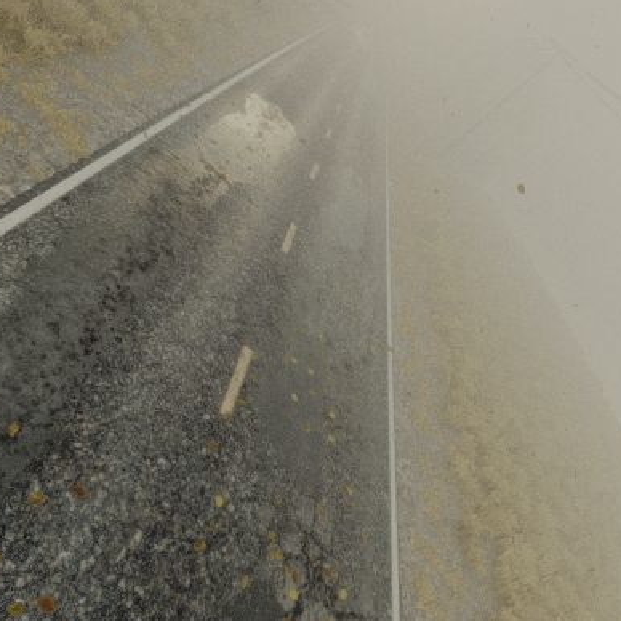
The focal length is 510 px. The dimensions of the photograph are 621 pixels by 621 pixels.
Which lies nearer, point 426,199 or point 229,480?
point 229,480

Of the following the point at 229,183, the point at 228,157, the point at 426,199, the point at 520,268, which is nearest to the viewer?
the point at 229,183

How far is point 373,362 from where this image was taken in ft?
37.9

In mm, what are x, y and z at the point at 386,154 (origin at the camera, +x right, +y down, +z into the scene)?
(4169, -8468, 26793)

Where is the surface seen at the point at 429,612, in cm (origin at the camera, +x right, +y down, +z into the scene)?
(191, 469, 821)

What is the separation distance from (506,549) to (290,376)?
646 cm

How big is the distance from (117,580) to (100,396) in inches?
76.2

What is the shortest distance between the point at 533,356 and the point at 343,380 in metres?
16.1

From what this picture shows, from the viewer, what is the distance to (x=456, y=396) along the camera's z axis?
45.2 feet

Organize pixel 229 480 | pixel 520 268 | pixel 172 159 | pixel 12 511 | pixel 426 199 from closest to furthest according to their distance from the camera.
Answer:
1. pixel 12 511
2. pixel 229 480
3. pixel 172 159
4. pixel 426 199
5. pixel 520 268

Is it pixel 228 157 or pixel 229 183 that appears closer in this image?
pixel 229 183

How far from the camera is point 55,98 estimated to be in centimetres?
916

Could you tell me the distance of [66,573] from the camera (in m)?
4.91

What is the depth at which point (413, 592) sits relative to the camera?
8.32 m

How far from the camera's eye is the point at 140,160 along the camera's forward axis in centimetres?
970

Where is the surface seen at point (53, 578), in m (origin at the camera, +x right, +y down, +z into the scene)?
(-2.17, 2.28, 4.83)

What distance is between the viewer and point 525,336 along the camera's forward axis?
2518 centimetres

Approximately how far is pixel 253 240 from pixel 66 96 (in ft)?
13.9

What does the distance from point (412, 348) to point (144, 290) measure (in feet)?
27.5

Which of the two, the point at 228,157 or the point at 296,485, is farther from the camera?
the point at 228,157

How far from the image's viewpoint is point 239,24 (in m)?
19.5

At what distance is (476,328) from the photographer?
1905 centimetres
